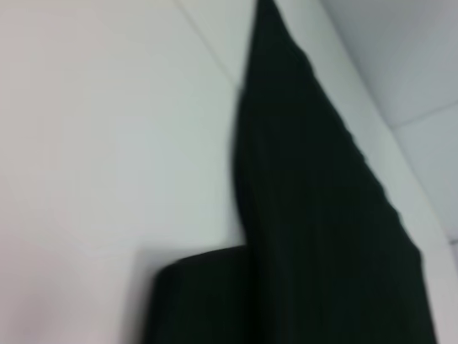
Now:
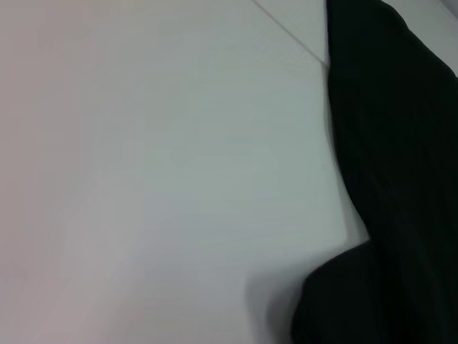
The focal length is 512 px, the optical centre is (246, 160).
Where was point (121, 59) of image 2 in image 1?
[65, 39]
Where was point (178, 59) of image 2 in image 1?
[113, 52]
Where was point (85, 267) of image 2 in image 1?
[2, 206]
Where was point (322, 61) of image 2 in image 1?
[235, 85]
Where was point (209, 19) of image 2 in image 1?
[147, 24]
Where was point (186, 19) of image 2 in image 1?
[127, 19]
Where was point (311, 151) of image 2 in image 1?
[211, 159]
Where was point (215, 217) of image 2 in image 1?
[118, 192]
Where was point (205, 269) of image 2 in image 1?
[102, 233]
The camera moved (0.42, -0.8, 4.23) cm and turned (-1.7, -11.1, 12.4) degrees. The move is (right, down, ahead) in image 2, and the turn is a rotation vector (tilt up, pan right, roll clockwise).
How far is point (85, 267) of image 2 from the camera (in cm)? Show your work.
Match in image 1: (2, 206)
Lens distortion: small
With the camera's turn undone = (2, 206) rotated by (1.7, 11.1, -12.4) degrees = (127, 226)
Parallax in x = 127 − 85 = 42 px
Pixels from centre = 127 − 246 = -119 px
Depth = (focal length × move right − pixels from centre × move ahead) ÷ parallax = (512 × 0.42 − (-119) × 4.23) ÷ 42 = (215.04 − (-503.37)) ÷ 42 = 718.41 ÷ 42 = 17.1 cm
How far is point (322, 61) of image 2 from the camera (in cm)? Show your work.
Match in image 1: (235, 85)
Lens distortion: small
With the camera's turn undone = (235, 85) rotated by (1.7, 11.1, -12.4) degrees = (317, 62)
Parallax in x = 317 − 322 = -5 px, too small to triangulate
Depth by eye ≈ 39.0 cm
